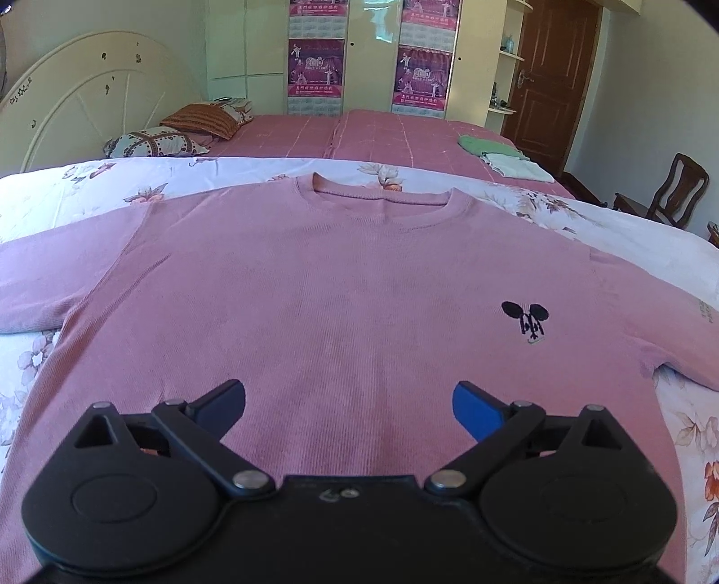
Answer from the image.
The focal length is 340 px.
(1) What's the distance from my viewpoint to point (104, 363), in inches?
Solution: Approx. 7.2 inches.
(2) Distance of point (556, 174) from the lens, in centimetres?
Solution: Approx. 270.2 centimetres.
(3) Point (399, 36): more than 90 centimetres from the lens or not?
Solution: Yep.
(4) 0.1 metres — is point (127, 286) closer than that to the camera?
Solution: Nope.
